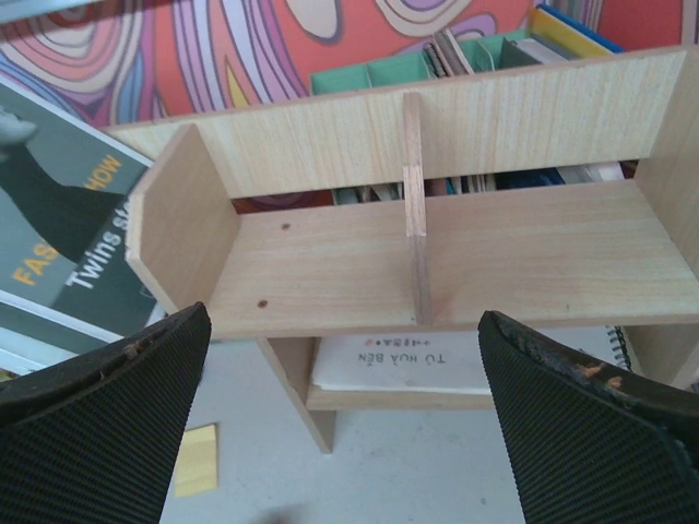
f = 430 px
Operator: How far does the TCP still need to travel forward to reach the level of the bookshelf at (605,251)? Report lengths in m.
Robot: About 0.136 m.
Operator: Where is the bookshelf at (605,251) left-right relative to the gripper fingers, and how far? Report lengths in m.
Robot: My estimate is 0.194 m right.
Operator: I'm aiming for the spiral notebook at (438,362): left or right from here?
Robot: The answer is right.
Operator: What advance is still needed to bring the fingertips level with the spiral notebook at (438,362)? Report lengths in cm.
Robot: Roughly 11.1 cm ahead of the tips.
